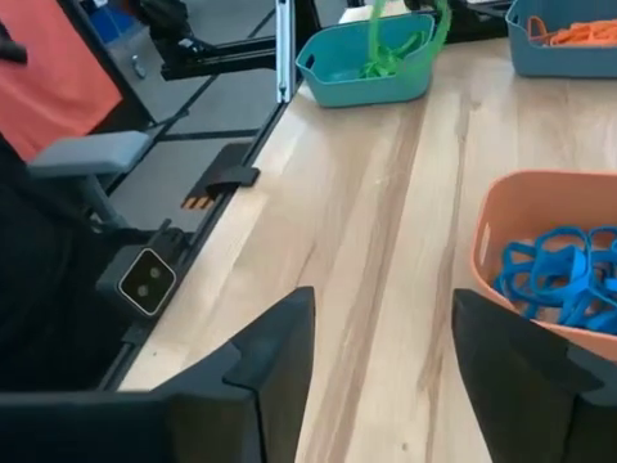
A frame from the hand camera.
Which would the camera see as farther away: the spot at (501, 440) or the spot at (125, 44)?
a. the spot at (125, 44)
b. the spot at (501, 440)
a. the spot at (125, 44)
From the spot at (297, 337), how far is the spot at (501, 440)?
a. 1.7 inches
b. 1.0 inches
a. 1.7 inches
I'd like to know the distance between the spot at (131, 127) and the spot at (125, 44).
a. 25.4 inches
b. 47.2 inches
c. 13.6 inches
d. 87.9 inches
b. 47.2 inches
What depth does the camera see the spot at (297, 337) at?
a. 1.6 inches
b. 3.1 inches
b. 3.1 inches
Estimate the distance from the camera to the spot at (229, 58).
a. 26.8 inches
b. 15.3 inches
a. 26.8 inches
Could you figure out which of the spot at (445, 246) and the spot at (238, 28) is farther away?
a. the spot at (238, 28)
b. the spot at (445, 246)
a. the spot at (238, 28)
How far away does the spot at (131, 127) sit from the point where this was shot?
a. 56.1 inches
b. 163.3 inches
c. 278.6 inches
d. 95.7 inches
d. 95.7 inches
